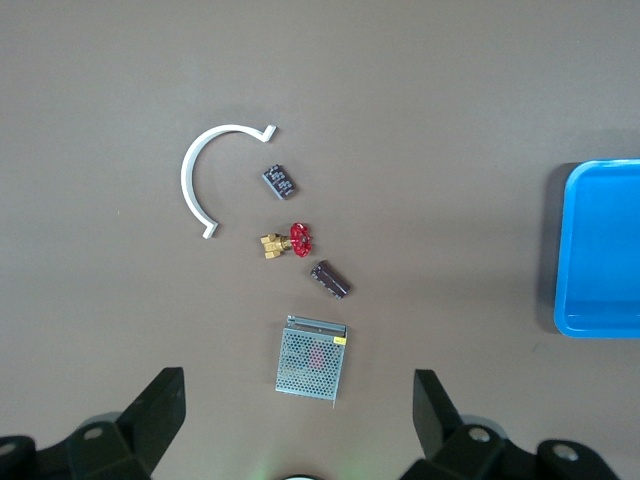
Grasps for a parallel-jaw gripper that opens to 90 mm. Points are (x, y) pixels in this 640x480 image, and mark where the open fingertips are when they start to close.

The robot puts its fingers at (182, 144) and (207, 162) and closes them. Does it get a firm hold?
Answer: Yes

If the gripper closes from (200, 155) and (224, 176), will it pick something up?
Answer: No

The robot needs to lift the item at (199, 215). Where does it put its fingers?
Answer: [[186, 147], [203, 158]]

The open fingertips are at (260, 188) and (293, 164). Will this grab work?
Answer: Yes

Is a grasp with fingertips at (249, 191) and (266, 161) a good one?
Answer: No

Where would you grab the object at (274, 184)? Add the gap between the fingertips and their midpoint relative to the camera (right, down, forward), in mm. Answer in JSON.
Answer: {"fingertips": [[267, 191], [293, 171]], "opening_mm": 49, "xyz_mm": [-65, -95, 590]}

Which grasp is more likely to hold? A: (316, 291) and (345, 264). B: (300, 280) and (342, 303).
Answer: A

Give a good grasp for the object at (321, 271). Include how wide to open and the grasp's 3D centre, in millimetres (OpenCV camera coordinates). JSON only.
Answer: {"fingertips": [[321, 288], [340, 268]], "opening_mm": 44, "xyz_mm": [12, 54, 614]}

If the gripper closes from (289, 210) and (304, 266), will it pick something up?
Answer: Yes

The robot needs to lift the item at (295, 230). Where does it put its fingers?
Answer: [[287, 240], [315, 235]]

